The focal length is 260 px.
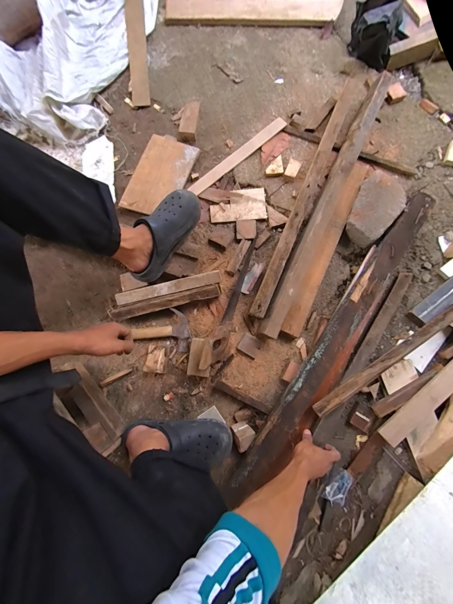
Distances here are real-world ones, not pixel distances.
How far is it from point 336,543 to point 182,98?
139.8 centimetres

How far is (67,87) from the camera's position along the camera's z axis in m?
0.821

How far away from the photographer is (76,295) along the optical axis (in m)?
0.773

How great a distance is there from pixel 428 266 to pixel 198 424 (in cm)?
80.6

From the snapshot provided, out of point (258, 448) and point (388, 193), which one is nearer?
point (258, 448)

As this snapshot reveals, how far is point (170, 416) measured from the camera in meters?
0.718

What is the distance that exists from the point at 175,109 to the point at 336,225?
673 millimetres

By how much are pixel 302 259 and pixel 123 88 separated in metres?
0.868

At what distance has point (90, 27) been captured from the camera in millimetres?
905

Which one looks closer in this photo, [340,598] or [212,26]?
[340,598]

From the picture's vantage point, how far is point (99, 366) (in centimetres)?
73.0

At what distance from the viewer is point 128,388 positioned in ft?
2.363

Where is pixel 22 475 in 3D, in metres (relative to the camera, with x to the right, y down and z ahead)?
(-0.250, 0.212, 0.313)

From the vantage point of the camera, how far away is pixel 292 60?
905 millimetres

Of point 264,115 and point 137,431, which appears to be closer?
point 137,431

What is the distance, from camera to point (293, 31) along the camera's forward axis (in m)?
0.937

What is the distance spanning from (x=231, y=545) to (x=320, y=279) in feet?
2.007

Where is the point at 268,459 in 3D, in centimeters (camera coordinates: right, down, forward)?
(10.4, 38.9, 63.3)

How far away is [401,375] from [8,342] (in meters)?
0.857

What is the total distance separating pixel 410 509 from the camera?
569mm

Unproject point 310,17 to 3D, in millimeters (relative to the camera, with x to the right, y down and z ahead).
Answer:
(302, -1024, 920)

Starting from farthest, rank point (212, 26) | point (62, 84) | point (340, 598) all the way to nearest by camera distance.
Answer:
point (212, 26) > point (62, 84) > point (340, 598)

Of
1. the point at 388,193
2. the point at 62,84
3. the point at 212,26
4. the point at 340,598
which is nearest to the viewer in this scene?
the point at 340,598
